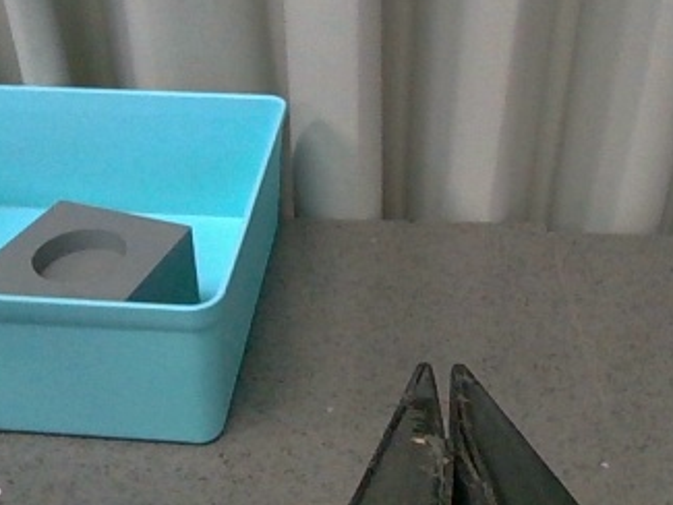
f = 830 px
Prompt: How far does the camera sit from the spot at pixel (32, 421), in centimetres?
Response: The z-distance from the camera to the spot at pixel (32, 421) is 44.3 centimetres.

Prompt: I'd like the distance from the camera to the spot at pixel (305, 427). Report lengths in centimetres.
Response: Seen from the camera, the spot at pixel (305, 427) lies at a depth of 45.6 centimetres.

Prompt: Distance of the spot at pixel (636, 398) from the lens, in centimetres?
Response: The range from the camera to the spot at pixel (636, 398) is 47.4 centimetres.

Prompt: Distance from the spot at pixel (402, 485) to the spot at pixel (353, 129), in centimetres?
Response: distance from the spot at pixel (353, 129) to the spot at pixel (402, 485) is roughly 52.5 centimetres

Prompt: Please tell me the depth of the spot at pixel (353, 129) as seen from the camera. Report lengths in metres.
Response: The estimated depth of the spot at pixel (353, 129) from the camera is 0.591 metres.

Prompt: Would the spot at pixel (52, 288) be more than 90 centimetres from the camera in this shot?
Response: Nope

